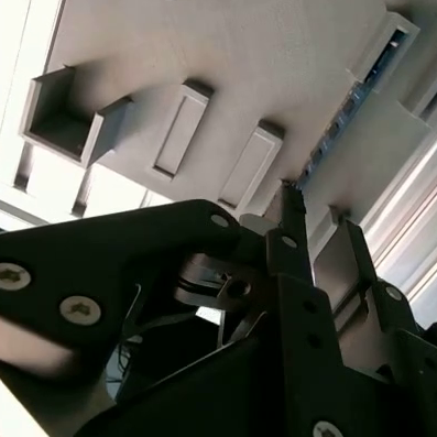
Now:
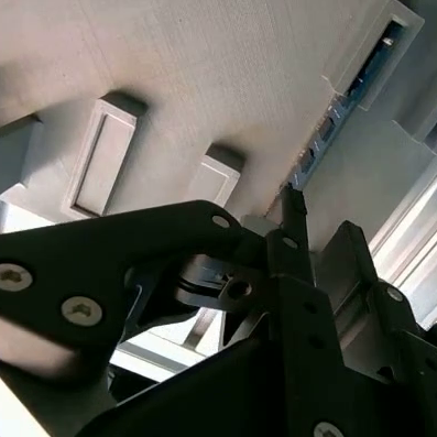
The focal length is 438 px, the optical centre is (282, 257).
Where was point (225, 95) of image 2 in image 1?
[272, 82]
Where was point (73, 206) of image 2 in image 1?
[154, 167]
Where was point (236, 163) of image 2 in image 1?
[279, 133]
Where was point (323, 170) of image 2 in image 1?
[344, 140]
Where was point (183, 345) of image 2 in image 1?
hidden
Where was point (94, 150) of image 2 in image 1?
[173, 123]
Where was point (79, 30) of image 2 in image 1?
[168, 33]
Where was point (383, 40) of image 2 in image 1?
[391, 43]
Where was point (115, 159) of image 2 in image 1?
[188, 130]
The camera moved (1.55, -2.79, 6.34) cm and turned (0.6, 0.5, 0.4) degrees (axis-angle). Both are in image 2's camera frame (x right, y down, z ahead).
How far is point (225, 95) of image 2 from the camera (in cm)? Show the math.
Same point in image 1: (272, 82)
Lens distortion: small
Without the rotation = (272, 82) rotated by (-0.6, -0.5, -0.4) degrees = (267, 87)
Disparity in x = 267 - 225 = 42 px
Pixels from centre = 267 - 282 = -15 px
Depth = (focal length * move right - pixels from centre * move ahead) / disparity = (438 * 1.55 - (-15) * 6.34) / 42 = (678.9 - (-95.1)) / 42 = 774 / 42 = 18.4 cm
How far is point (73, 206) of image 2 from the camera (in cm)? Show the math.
Same point in image 1: (154, 167)
Lens distortion: small
Without the rotation = (154, 167) rotated by (-0.6, -0.5, -0.4) degrees = (150, 172)
Disparity in x = 150 - 73 = 77 px
Pixels from centre = 150 - 282 = -132 px
Depth = (focal length * move right - pixels from centre * move ahead) / disparity = (438 * 1.55 - (-132) * 6.34) / 77 = (678.9 - (-836.88)) / 77 = 1515.78 / 77 = 19.7 cm
